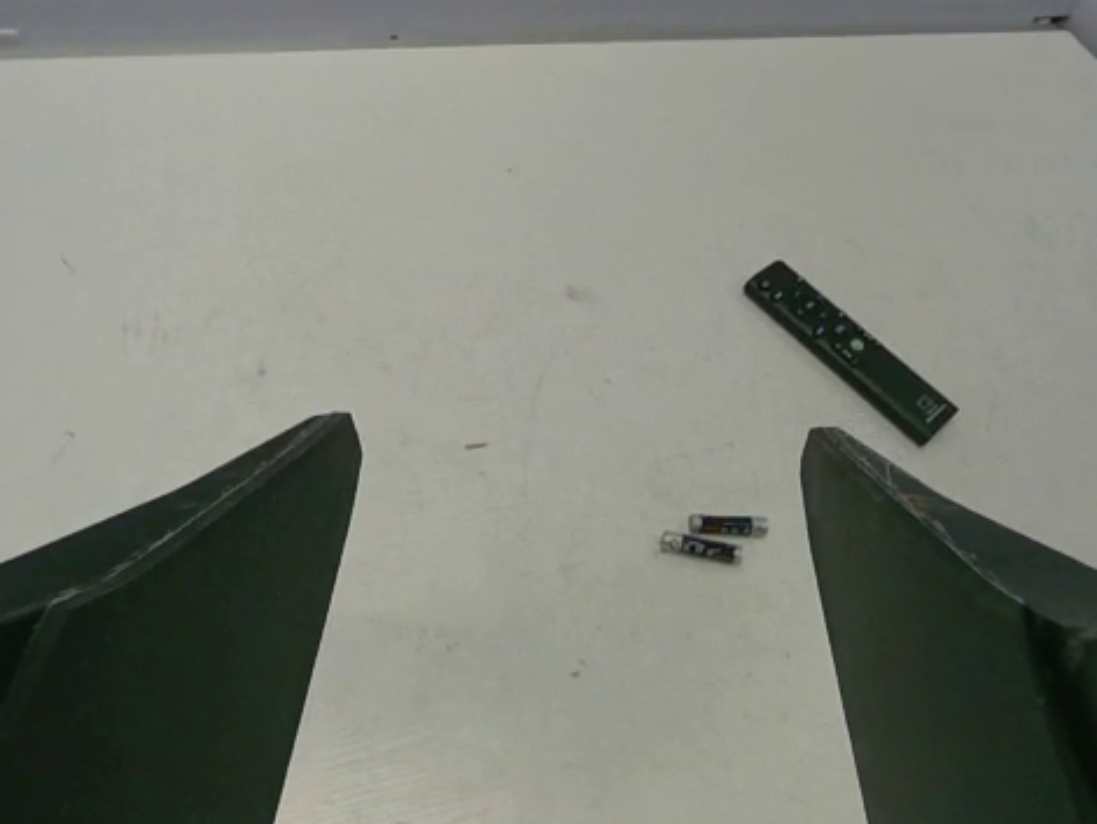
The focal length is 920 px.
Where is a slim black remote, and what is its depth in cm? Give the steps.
Position in the image: (836, 339)
Edge pixels: (757, 273), (939, 427)
Span in the image = sqrt((939 - 757)**2 + (427 - 273)**2) = 238 px
Actual span ~ 14.8 cm
Distance from the camera = focal length * actual span / span in the image = 920 * 14.8 / 238 = 57.2 cm
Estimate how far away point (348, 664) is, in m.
0.41
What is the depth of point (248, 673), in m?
0.11
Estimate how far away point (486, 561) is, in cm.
45.6
